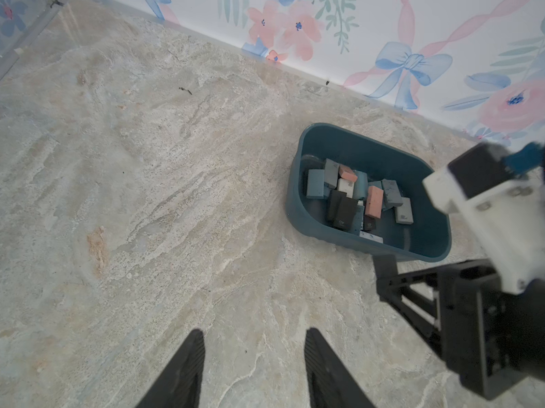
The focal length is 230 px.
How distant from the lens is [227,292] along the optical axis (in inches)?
11.22

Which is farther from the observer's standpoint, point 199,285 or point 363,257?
point 363,257

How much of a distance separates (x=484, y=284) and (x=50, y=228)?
400 millimetres

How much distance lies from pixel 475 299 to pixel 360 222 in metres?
0.211

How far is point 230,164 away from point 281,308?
0.208 m

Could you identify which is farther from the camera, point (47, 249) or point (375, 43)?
point (375, 43)

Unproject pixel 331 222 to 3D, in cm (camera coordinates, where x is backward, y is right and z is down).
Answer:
(-36.4, 9.1, 2.8)

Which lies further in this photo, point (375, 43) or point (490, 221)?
point (375, 43)

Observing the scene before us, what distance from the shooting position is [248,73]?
1.431 ft

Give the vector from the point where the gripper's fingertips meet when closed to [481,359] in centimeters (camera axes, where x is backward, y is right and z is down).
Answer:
(-4.8, 12.9, 3.4)

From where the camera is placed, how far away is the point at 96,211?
27.0cm

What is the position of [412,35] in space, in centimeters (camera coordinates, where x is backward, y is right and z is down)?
(-44.5, 25.5, -29.0)

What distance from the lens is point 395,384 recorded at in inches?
12.20

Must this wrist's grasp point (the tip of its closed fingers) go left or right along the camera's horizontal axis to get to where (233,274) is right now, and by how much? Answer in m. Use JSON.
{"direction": "left", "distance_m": 0.045}

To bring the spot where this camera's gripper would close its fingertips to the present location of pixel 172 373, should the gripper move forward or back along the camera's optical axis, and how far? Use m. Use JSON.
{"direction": "back", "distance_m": 0.028}

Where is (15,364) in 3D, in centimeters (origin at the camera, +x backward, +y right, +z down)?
(-20.0, -24.8, 14.5)

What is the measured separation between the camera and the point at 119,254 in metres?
0.262

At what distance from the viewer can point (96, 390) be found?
0.213 metres

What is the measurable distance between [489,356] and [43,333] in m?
0.371

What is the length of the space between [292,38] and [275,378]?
536 mm

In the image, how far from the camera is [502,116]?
0.567m

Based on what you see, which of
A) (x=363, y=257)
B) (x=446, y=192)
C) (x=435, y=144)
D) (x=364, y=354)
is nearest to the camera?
(x=446, y=192)

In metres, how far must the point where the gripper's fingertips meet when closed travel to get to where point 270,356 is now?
0.217

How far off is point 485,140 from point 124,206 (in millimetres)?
825

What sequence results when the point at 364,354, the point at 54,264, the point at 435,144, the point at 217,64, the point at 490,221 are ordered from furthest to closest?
the point at 435,144, the point at 217,64, the point at 364,354, the point at 54,264, the point at 490,221

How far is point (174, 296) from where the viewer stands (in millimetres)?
265

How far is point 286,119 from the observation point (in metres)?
0.423
